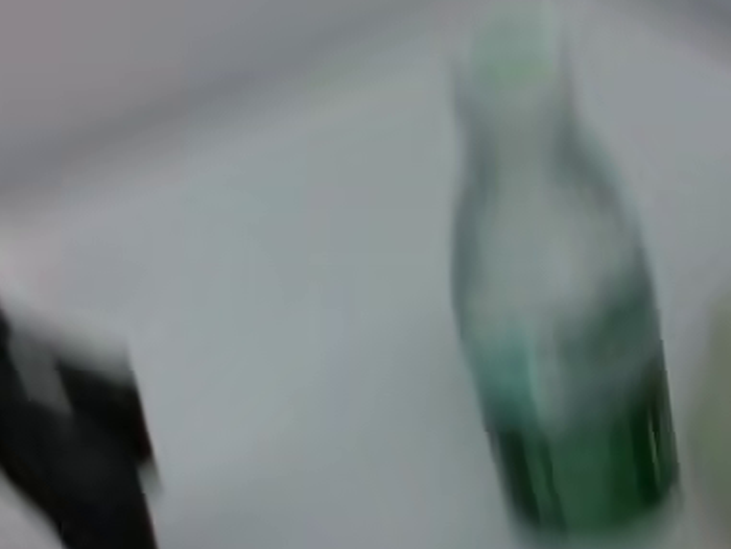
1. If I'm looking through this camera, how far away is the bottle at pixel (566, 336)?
32.0 cm
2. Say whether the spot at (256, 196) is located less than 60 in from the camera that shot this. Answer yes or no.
yes
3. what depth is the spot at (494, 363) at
33.3 cm
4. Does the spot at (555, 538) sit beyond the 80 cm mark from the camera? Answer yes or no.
no
